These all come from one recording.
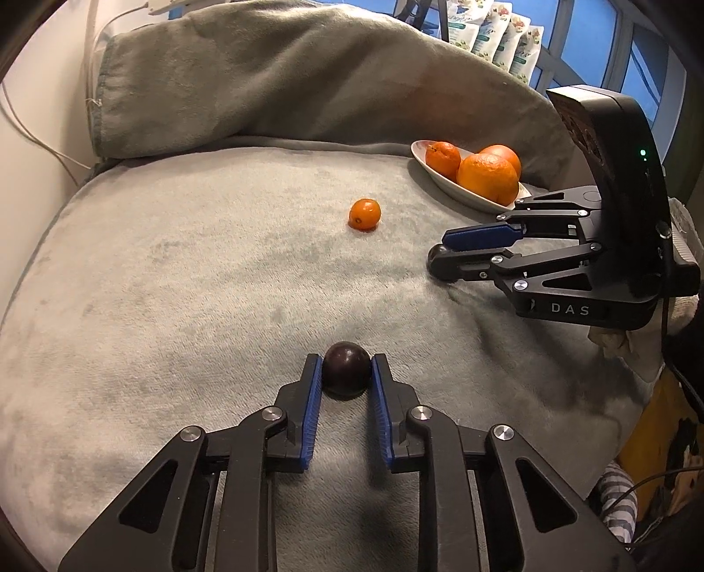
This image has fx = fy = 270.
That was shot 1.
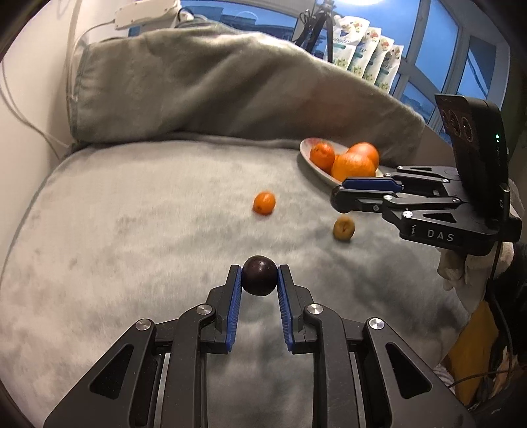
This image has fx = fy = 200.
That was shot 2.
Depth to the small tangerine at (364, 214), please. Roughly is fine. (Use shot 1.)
roughly 197 mm
